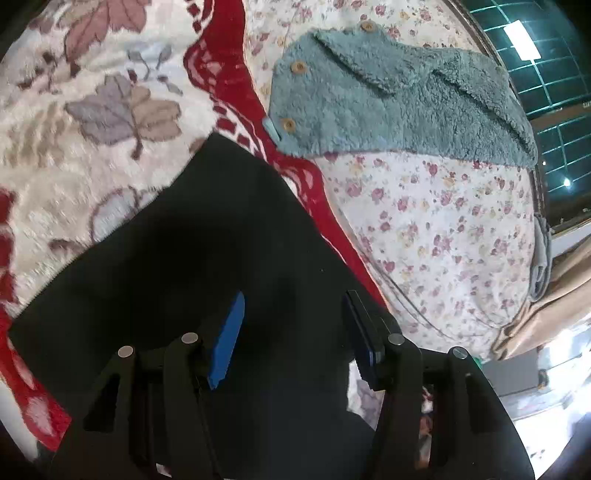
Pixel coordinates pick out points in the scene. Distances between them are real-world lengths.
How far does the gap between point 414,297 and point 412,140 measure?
352 mm

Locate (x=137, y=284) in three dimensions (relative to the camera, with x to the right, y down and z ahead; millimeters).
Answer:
(-100, 28, 120)

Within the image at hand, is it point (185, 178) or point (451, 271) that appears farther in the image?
point (451, 271)

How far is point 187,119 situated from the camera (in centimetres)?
20.6

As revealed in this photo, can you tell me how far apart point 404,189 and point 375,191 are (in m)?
0.07

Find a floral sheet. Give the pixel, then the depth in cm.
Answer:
(443, 221), 43.1 cm

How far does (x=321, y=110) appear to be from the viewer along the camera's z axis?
1.095 ft

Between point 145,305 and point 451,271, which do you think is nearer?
point 145,305

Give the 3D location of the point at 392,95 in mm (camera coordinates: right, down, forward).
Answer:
(182, -268, 325)

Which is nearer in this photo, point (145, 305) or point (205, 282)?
point (145, 305)

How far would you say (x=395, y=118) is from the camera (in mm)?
338

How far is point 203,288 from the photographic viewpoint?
15.1 cm

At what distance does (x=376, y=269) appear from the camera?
1.527 feet

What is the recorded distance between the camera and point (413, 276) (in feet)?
1.52

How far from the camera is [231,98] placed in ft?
0.96

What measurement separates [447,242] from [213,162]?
1.695 feet

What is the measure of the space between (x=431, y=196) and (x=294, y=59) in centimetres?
38.1

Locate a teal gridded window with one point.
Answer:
[554,74]

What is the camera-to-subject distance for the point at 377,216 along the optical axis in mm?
419

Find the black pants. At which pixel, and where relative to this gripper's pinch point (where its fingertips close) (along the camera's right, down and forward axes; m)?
[207,229], offset (-0.066, -0.044, 0.038)

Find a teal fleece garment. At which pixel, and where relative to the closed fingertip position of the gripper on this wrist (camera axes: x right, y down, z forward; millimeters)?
[388,99], offset (174, -292, 197)
